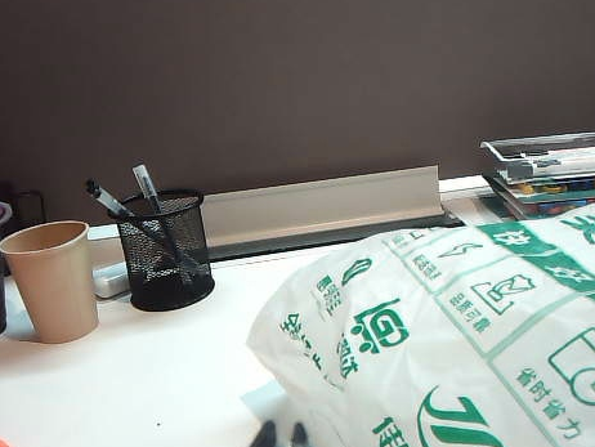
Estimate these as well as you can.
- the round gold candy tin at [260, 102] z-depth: Not in frame
